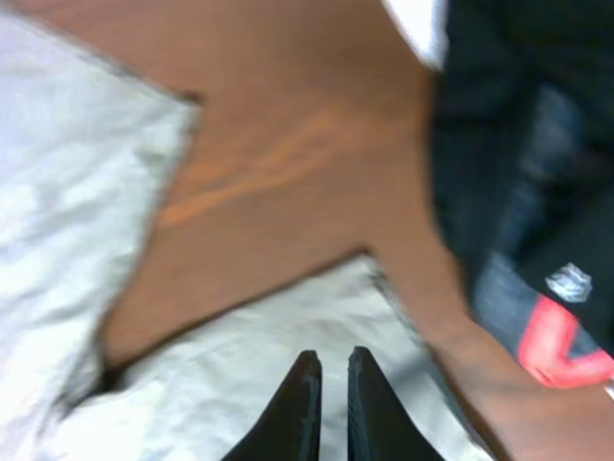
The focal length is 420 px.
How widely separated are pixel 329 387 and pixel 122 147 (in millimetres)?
259

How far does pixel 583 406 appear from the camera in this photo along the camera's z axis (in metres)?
0.282

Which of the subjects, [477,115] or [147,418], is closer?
[477,115]

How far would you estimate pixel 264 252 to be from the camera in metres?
0.331

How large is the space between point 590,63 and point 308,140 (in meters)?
0.200

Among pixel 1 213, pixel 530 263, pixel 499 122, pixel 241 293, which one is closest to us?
pixel 530 263

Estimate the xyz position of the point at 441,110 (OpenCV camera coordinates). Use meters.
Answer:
(0.101, -0.090, 0.304)

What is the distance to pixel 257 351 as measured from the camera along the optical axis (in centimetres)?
32.7

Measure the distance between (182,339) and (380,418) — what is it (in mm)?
299

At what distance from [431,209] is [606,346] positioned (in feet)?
0.473

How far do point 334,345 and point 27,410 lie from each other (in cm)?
26.3

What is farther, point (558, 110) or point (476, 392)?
point (476, 392)

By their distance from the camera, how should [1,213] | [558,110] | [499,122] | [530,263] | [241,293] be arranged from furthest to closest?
[1,213] > [241,293] > [499,122] > [558,110] > [530,263]

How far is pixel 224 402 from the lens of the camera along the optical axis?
32.9cm

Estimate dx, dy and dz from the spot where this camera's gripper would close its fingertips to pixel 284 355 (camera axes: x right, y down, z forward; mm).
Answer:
(-23, 62, 228)

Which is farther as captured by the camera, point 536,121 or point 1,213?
point 1,213

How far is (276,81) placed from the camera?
0.338 m

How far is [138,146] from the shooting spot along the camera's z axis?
35.6cm

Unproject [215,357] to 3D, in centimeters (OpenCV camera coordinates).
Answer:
(-7.1, 10.0, 33.2)

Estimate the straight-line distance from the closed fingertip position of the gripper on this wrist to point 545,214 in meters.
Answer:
0.210

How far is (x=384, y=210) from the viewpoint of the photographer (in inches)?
12.45

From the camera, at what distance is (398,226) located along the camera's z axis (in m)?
0.314

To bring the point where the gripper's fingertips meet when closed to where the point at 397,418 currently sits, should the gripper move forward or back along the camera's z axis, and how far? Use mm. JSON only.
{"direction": "back", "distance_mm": 29}

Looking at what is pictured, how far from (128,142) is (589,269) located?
35.1cm

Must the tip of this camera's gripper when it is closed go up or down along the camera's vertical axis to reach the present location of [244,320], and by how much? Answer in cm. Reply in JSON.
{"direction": "down", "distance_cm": 3.6}

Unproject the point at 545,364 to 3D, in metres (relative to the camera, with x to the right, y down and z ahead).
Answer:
(0.148, 0.083, 0.246)

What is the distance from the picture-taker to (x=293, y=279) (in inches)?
12.81
